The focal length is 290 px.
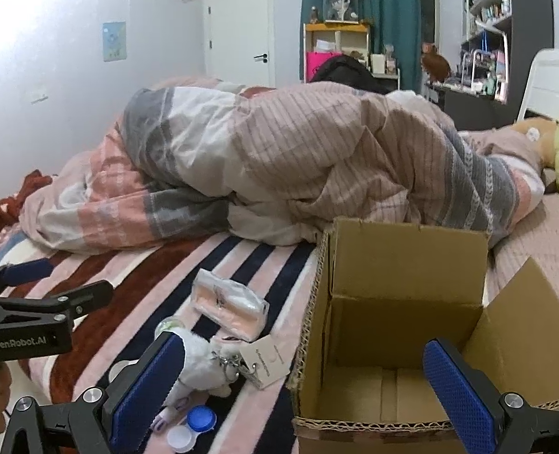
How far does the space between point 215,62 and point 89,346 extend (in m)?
3.58

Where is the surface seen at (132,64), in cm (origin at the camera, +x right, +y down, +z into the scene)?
(-144.7, -161.3, 219.5)

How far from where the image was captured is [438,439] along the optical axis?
0.332 feet

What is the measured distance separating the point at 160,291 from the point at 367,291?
0.32 m

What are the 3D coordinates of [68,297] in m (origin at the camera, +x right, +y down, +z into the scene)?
(-0.130, 0.039, 0.136)

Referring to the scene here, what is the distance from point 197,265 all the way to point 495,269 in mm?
516

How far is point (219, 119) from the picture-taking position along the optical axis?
1.584 feet

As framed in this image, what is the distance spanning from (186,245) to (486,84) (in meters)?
1.60

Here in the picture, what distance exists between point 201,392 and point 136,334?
0.13m

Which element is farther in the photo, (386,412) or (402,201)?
(402,201)

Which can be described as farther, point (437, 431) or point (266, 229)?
point (266, 229)

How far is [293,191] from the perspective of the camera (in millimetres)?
467

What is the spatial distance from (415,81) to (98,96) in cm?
291.4

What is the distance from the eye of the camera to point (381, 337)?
251 mm

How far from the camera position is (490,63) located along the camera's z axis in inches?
53.14

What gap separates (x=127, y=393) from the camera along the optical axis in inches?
2.49

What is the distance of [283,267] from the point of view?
45.5cm

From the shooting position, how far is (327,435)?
0.11 m

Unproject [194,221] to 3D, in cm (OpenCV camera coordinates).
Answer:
(-16.1, -1.3, 52.7)

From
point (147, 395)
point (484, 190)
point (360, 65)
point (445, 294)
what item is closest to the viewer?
point (147, 395)

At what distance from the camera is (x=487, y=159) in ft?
1.22

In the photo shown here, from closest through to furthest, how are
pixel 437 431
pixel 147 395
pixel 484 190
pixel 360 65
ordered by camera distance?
pixel 147 395 → pixel 437 431 → pixel 484 190 → pixel 360 65

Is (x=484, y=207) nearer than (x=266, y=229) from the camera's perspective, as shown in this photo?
Yes
